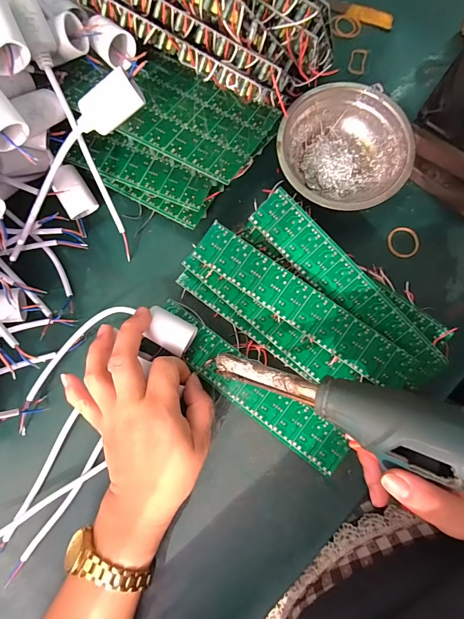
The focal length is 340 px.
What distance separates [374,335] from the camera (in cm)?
27.9

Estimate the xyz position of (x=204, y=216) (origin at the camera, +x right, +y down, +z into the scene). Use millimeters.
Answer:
(-27, -93, 338)

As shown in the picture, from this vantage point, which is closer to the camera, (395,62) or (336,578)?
(336,578)

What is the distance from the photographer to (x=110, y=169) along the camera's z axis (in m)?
0.318

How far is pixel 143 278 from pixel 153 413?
5.49 inches

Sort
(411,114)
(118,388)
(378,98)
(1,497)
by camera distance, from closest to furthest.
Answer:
(118,388) → (1,497) → (378,98) → (411,114)

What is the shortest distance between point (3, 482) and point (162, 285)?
22.1cm

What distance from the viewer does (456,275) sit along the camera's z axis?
340mm

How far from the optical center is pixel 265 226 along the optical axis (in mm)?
300

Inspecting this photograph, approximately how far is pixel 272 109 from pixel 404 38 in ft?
0.769

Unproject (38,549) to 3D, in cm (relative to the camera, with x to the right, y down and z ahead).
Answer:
(-15.9, 19.7, 27.8)

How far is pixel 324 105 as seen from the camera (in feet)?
1.136

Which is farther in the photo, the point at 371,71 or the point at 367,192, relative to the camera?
the point at 371,71

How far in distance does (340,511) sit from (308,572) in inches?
2.87

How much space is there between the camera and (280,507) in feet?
0.963

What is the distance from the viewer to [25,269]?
32.1 centimetres

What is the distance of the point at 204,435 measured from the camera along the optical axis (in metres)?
0.265

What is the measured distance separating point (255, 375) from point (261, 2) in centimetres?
30.8

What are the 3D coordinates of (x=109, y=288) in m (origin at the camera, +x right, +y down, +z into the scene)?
(-0.119, -0.021, 0.327)

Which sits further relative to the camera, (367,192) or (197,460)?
(367,192)

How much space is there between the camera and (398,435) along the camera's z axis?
0.192 m

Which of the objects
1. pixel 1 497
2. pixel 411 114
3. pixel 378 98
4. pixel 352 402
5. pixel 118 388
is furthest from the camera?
pixel 411 114

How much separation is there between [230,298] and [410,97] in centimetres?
31.7
